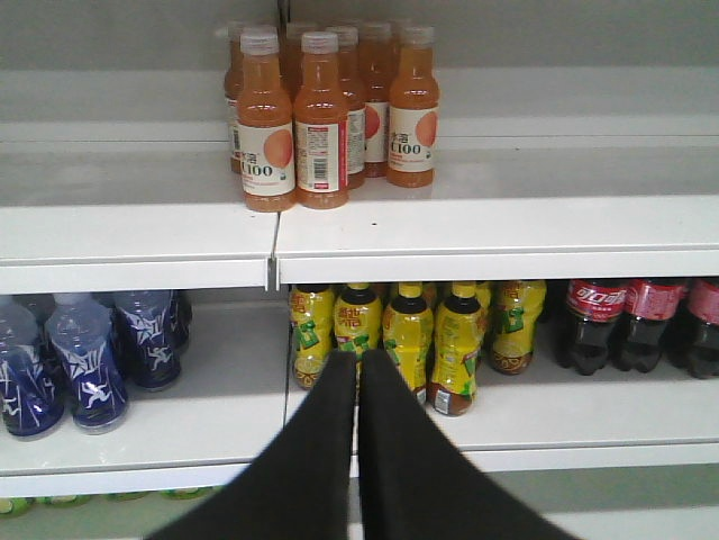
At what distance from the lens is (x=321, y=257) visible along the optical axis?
580 millimetres

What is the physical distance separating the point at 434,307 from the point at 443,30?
0.40 meters

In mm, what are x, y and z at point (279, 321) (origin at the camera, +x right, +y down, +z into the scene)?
(-139, 118, 976)

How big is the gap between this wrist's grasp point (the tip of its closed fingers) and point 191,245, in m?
0.51

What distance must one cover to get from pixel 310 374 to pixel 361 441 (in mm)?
711

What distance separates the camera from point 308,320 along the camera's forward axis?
0.76 m

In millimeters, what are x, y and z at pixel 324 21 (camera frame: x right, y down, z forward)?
(-49, -331, 799)

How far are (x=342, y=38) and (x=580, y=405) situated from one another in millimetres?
592

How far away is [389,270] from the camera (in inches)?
23.11

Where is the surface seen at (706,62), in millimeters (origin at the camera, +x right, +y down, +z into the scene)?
(526, -290, 847)

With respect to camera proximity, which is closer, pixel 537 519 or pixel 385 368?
pixel 537 519

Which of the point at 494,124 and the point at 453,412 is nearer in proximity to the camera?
the point at 453,412

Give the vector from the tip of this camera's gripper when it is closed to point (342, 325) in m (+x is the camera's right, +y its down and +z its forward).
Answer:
(-0.022, 0.065, 0.617)

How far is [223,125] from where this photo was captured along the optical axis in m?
0.85

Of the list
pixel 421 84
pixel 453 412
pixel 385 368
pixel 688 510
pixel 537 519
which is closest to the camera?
pixel 537 519

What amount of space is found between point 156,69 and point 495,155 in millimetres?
516

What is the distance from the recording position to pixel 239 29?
0.70 meters

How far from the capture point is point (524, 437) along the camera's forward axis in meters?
0.75

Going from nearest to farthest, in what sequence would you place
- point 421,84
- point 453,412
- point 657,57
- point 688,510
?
point 421,84 < point 453,412 < point 657,57 < point 688,510

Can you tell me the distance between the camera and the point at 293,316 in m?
0.77

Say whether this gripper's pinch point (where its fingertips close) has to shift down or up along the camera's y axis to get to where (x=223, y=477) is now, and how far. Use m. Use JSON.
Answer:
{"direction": "down", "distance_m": 0.255}

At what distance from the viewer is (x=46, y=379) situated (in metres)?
0.72

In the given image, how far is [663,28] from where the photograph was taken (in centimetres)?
82.1

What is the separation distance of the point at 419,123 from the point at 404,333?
0.27 metres

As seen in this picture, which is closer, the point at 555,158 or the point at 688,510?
the point at 555,158

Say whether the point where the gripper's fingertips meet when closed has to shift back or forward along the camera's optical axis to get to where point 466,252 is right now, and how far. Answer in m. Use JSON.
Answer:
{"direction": "forward", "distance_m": 0.465}

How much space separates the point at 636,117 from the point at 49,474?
969mm
